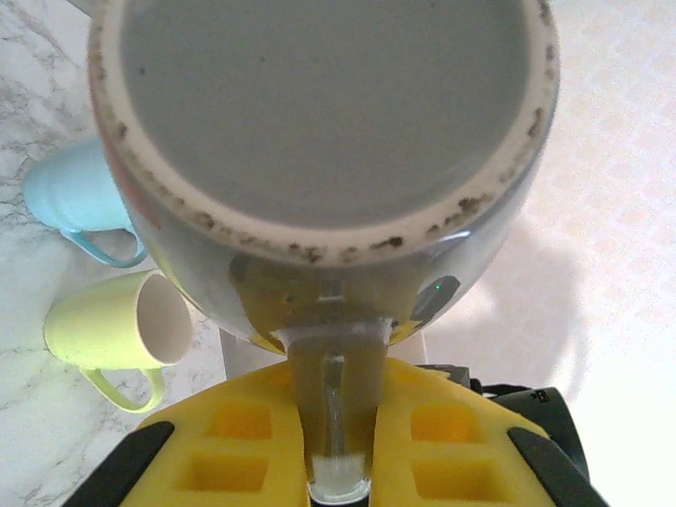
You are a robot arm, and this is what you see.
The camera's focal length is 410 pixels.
How far does the point at x=415, y=302 lie from the point of view of this shot, in cm? Just the number. Answer: 5.9
The yellow-green mug at x=105, y=330 and the point at x=437, y=117: distance, in cm? Just the number. Answer: 34.4
Depth reading at the yellow-green mug at x=105, y=330, in cm? Just the number. Answer: 32.3
Work out how far the point at x=415, y=302 is from the point at x=173, y=30. Answer in cm. Just the number. Answer: 4.8
Give me the range from the camera to the point at x=173, y=30. Answer in cm. Just the number. Answer: 5.1
How much distance separates the camera from the point at x=437, y=117, in cm? Just the number. Answer: 5.0
camera to the point at x=617, y=363 distance pls
Answer in cm. Just the number. Answer: 56.7
Looking at this photo, what's the depth of the point at x=452, y=407, in cm? Just the number. Answer: 7.1
